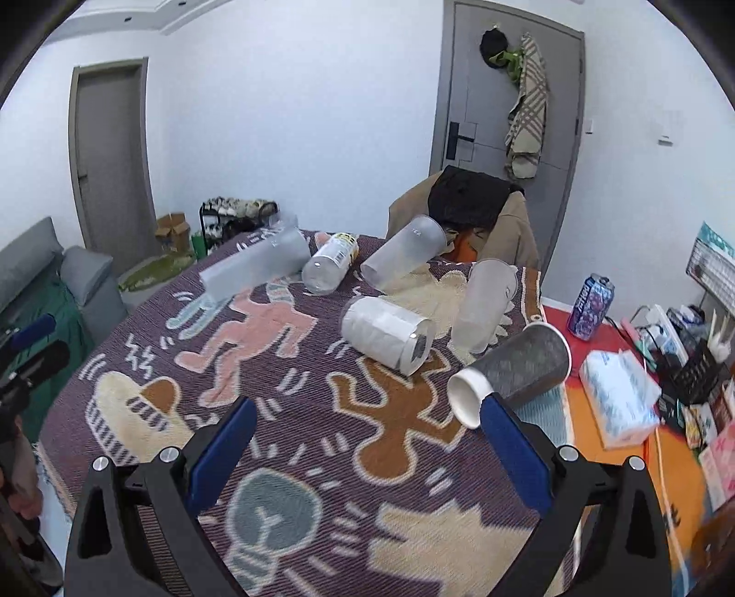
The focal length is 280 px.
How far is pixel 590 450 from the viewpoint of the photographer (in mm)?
232

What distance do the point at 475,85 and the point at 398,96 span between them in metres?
0.461

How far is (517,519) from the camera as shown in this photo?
7.04 inches

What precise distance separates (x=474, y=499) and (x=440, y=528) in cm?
4.3

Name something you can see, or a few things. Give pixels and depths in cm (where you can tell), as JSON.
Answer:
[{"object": "clear labelled bottle", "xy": [331, 261]}, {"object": "patterned cloth", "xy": [321, 459], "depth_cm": 23.5}, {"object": "white-wrapped cup", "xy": [391, 332], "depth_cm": 30.0}, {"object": "can", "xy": [590, 301], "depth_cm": 36.8}, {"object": "grey paper cup", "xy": [514, 372], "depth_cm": 24.9}, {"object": "tissue pack", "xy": [619, 394]}]

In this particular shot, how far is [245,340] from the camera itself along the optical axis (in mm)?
355

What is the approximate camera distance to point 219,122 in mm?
1553

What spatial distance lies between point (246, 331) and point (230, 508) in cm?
24.3

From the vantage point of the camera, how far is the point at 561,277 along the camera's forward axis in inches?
54.57

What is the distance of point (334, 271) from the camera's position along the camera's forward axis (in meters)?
0.436

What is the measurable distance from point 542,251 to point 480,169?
2.188ft

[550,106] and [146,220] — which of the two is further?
[146,220]

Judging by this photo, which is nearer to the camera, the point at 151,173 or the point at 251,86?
the point at 251,86

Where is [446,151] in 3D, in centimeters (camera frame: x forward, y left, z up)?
(140.6, -46.5, 95.1)

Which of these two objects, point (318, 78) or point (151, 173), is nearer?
point (318, 78)

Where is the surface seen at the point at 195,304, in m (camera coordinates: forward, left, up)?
(0.410, 0.286, 0.017)

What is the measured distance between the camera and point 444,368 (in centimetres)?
33.9

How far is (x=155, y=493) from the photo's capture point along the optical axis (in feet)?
0.149
